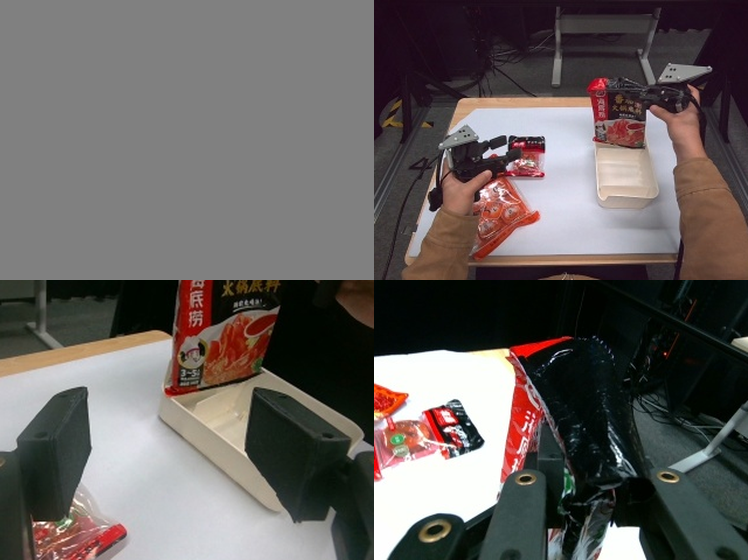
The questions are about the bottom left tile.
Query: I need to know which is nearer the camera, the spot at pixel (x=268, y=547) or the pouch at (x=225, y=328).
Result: the spot at pixel (x=268, y=547)
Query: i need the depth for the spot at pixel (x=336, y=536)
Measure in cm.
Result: 7.8 cm
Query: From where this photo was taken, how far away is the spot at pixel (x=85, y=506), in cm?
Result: 27.1 cm
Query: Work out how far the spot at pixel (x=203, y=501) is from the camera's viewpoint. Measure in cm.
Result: 33.4 cm
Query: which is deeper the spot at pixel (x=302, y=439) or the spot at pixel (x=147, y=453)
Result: the spot at pixel (x=147, y=453)
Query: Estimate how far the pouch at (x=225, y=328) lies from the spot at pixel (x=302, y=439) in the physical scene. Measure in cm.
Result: 30.6 cm
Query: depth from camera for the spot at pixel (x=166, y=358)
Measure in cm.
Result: 58.9 cm
